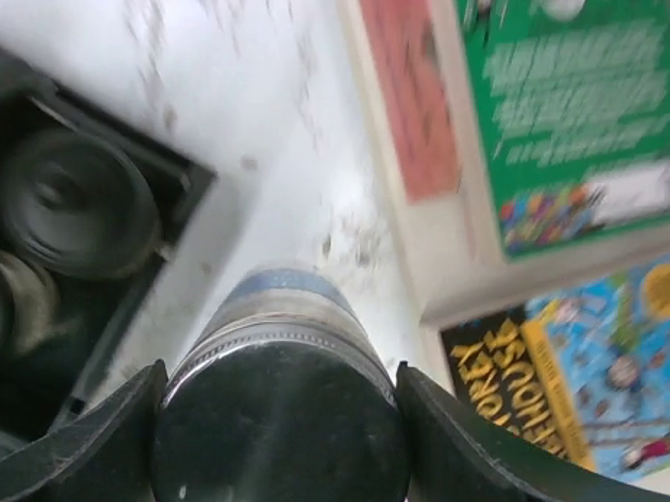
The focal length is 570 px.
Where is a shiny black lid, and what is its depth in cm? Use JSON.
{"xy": [279, 473], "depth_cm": 11.7}
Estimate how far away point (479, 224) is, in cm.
30.8
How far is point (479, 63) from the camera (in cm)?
29.0
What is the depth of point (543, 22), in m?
0.294
